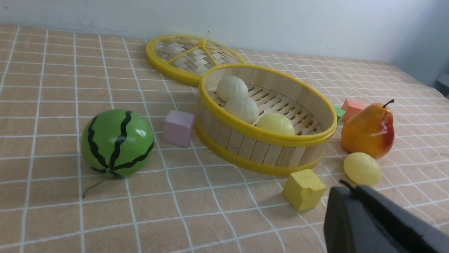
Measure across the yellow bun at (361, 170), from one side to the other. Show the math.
Real size ~ 4.4 cm
Edges: (353, 181), (372, 158)
Size in the image = sqrt((372 - 353)**2 + (181 - 158)**2) = 30 px
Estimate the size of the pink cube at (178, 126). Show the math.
Real size ~ 4.7 cm
Edges: (174, 144), (182, 111)
Size in the image = sqrt((182 - 174)**2 + (144 - 111)**2) = 34 px
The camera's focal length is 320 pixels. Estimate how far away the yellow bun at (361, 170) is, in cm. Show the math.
Depth = focal length * real size / size in the image = 320 * 4.4 / 30 = 46.9 cm
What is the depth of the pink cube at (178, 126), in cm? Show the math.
Depth = focal length * real size / size in the image = 320 * 4.7 / 34 = 44.2 cm
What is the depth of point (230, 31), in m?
0.80
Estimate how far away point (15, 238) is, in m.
0.28
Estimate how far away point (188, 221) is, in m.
0.34
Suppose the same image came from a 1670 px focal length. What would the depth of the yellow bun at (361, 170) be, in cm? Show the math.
Depth = focal length * real size / size in the image = 1670 * 4.4 / 30 = 244.9 cm
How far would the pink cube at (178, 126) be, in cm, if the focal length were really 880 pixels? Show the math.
Depth = focal length * real size / size in the image = 880 * 4.7 / 34 = 121.6 cm
